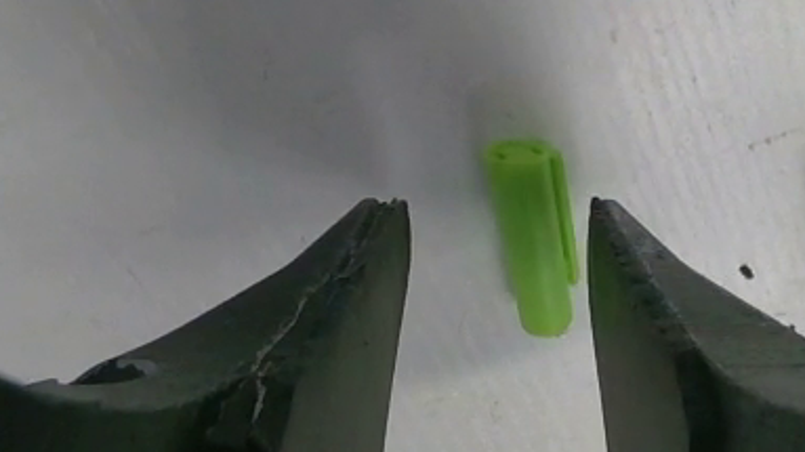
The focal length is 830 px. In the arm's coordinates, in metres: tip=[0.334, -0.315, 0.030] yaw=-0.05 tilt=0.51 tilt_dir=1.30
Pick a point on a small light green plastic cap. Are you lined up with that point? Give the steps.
Small light green plastic cap: at (526, 171)
Going straight down, the gripper lands at: (489, 199)
Offset right in the picture ≈ 0.007 m
Offset up in the picture ≈ 0.005 m
Picture right, in the arm's axes = (cos(yaw), sin(yaw)) = (cos(-0.05), sin(-0.05)) = (0.999, -0.050)
Picture up, in the arm's axes = (-sin(yaw), cos(yaw)) = (0.050, 0.999)
Move = offset right · picture right + offset up · picture up = 0.007 · (0.999, -0.050) + 0.005 · (0.050, 0.999) = (0.007, 0.005) m
Goal = tip + move = (0.334, -0.315) + (0.007, 0.005) = (0.341, -0.310) m
Distance to move = √(0.007² + 0.005²) = 0.009 m
Lined up (within 0.02 m)? 0.009 < 0.02, so yes
